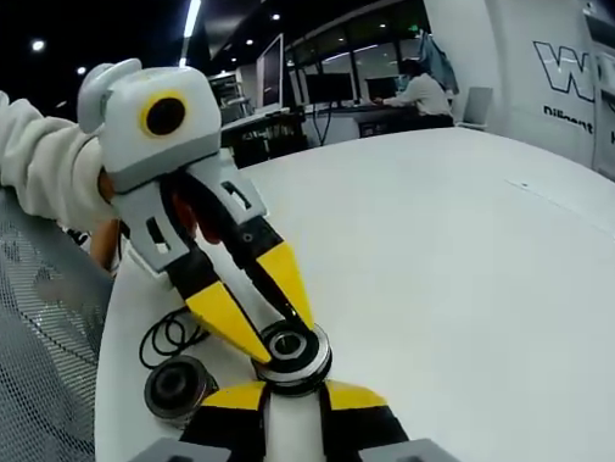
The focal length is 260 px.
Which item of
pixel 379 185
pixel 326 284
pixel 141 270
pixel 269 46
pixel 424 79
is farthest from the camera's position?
pixel 424 79

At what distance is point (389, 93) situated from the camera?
2.793m

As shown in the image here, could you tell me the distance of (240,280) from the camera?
0.676 feet

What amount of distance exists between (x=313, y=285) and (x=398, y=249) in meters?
0.083

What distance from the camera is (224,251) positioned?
254 millimetres

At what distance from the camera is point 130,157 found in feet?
0.366

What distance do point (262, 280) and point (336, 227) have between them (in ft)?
0.469

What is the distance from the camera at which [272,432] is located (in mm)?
94

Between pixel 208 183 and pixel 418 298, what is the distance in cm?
15.4

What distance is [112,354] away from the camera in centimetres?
14.2

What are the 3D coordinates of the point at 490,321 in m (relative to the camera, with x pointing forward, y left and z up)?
(0.127, -0.119, -0.053)

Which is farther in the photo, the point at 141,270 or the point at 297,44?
the point at 297,44

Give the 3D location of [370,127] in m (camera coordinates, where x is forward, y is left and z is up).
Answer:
(1.975, -0.529, 0.863)

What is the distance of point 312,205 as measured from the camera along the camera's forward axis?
1.057ft

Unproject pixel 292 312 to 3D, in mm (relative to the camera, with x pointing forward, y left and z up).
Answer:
(126, 7, -41)

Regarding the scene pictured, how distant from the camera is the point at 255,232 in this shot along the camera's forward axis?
0.450 ft

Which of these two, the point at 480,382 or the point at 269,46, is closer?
the point at 480,382

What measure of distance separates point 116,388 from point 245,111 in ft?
14.266

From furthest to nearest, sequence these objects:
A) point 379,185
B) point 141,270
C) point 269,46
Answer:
point 269,46 > point 379,185 > point 141,270

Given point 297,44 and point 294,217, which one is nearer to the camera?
point 294,217

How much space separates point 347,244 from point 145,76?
0.204 metres

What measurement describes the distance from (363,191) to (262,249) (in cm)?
23.8

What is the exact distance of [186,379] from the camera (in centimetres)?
10.5
